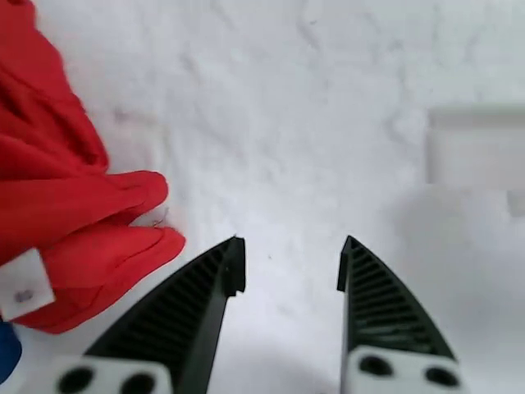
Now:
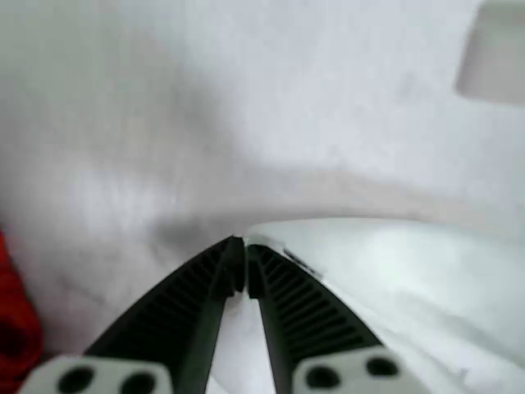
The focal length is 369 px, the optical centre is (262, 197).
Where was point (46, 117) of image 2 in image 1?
out of view
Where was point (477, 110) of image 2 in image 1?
out of view
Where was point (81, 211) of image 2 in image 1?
[119, 25]
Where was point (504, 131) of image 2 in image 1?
out of view
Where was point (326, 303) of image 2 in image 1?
on the gripper
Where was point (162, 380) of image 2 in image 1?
on the gripper
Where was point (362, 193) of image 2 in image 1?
out of view
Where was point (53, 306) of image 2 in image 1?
[116, 131]
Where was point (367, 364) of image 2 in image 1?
on the gripper
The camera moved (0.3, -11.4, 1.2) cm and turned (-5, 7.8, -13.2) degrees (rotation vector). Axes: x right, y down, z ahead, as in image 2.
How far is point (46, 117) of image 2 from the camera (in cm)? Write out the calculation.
Same point in image 1: out of view, so can't triangulate
Estimated depth ≈ 12.7 cm
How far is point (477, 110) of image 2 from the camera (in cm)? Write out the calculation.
Same point in image 1: out of view, so can't triangulate
Estimated depth ≈ 12.8 cm
